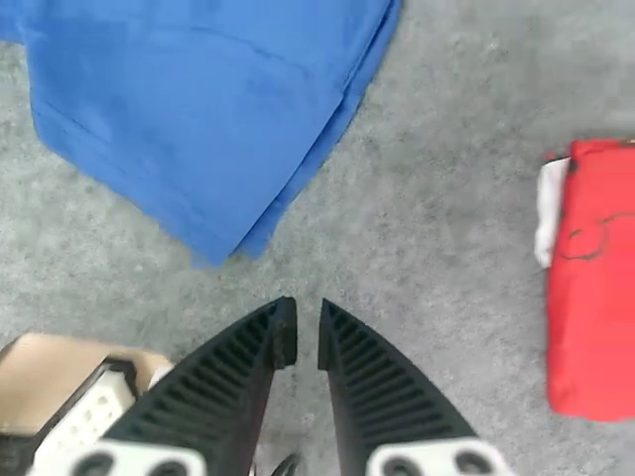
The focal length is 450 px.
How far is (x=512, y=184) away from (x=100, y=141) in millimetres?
214

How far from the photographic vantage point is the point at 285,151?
0.227 m

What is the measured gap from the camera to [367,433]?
8.3cm

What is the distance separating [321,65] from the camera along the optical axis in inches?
8.67

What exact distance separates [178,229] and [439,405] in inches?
6.81

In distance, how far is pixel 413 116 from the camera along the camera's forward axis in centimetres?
23.2

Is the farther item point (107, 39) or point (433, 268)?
point (433, 268)

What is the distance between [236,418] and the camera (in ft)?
0.282

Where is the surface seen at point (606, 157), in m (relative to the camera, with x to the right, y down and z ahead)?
(0.137, -0.040, 0.220)

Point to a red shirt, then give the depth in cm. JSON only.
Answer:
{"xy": [595, 289], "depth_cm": 23.3}

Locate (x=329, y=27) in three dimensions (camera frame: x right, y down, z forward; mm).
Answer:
(1, -102, 217)

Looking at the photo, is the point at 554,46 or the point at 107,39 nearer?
the point at 107,39

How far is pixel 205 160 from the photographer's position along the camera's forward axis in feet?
0.730

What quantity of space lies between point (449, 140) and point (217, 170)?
0.122 meters

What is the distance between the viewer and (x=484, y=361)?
0.269m

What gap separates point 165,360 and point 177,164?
4.06 inches

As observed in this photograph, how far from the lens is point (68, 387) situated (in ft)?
0.786
